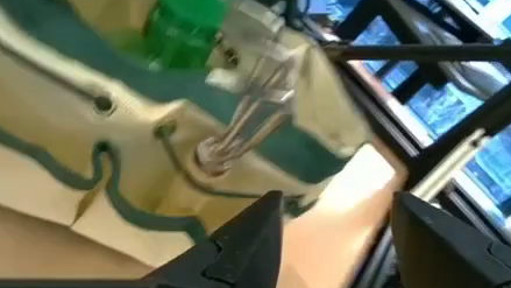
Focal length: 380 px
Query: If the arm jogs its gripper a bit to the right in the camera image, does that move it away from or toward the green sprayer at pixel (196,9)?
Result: away from
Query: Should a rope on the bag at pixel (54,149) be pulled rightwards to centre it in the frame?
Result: yes
